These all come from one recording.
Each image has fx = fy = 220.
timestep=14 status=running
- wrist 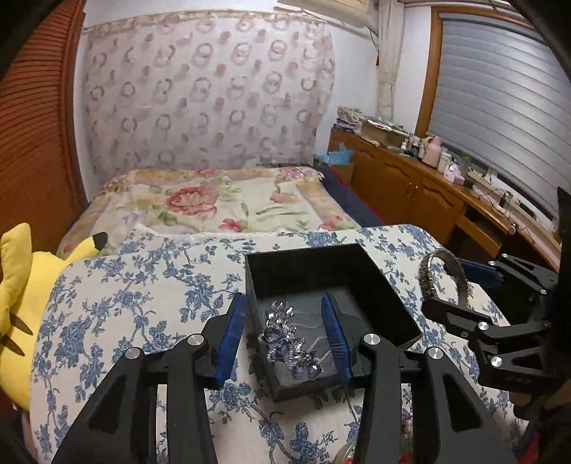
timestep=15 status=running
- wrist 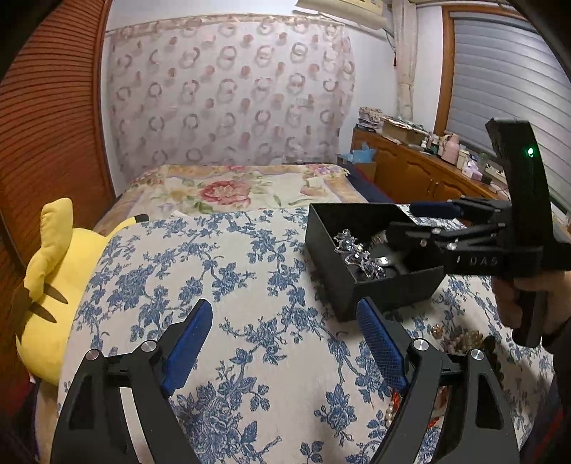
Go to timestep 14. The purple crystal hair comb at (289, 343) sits 14 centimetres from the camera.
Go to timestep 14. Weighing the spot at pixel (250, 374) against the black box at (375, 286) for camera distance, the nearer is the spot at pixel (250, 374).
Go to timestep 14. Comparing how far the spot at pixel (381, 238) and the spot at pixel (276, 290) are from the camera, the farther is the spot at pixel (381, 238).
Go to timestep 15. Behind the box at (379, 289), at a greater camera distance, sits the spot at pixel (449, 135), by 101 centimetres.
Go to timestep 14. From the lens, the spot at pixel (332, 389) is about 16 centimetres away.
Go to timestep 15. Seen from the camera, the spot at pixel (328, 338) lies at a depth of 18 centimetres.
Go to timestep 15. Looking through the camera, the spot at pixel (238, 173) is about 123 centimetres away.
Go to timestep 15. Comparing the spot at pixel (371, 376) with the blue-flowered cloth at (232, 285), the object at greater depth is the blue-flowered cloth at (232, 285).
